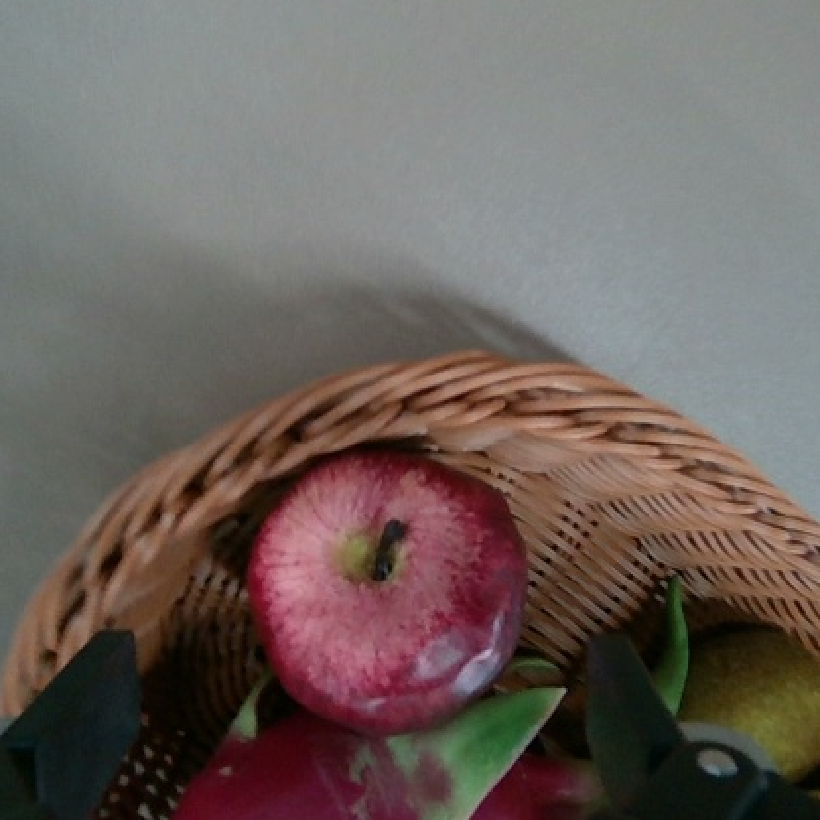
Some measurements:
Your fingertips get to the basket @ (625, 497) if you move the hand 8.2 centimetres to the right, 1.8 centimetres up and 9.4 centimetres forward.
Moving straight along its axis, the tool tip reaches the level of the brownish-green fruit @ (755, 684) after 9.7 centimetres.
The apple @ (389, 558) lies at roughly 18.3 centimetres from the camera.
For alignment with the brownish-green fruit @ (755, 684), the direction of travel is right.
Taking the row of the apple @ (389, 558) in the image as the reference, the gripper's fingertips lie below it.
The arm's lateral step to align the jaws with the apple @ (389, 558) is 0.5 centimetres to the right.
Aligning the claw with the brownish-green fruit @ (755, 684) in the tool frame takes 13.1 centimetres to the right and 5.0 centimetres down.
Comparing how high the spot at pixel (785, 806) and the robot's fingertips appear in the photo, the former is lower.
